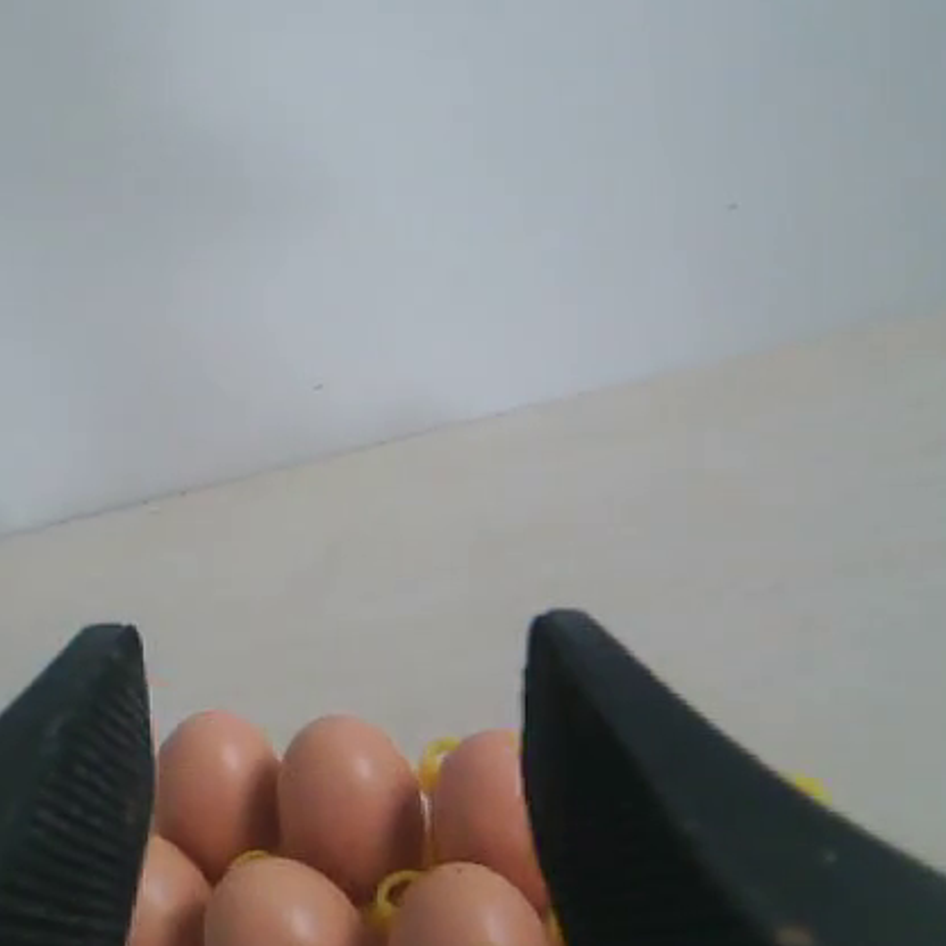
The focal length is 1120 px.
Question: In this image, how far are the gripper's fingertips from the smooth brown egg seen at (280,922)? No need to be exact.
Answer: About 19 cm.

